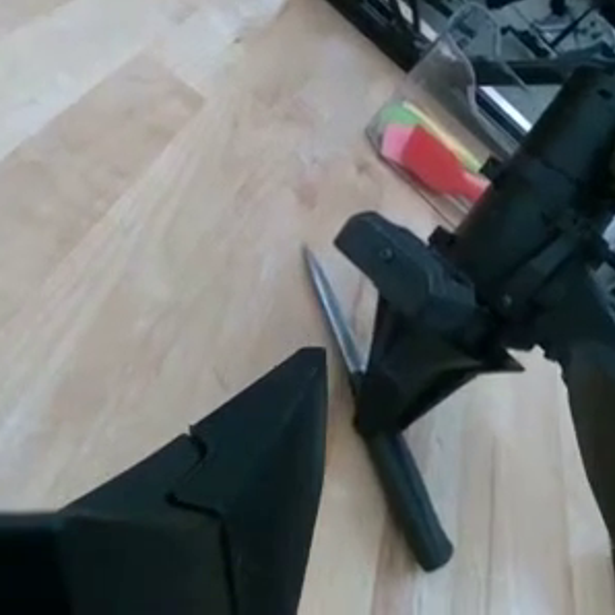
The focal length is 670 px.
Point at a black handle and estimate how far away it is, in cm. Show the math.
Position in the image: (391, 457)
Edges: (380, 435), (438, 565)
Size in pixels = sqrt((438 - 380)^2 + (565 - 435)^2) = 142 px
Actual size ≈ 6.6 cm
Distance = focal length * actual size / size in pixels = 670 * 6.6 / 142 = 31.1 cm
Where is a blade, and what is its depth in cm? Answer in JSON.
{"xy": [349, 347], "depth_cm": 37.2}
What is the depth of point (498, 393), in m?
0.450
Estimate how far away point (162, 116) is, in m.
0.380
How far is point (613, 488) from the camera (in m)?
0.089
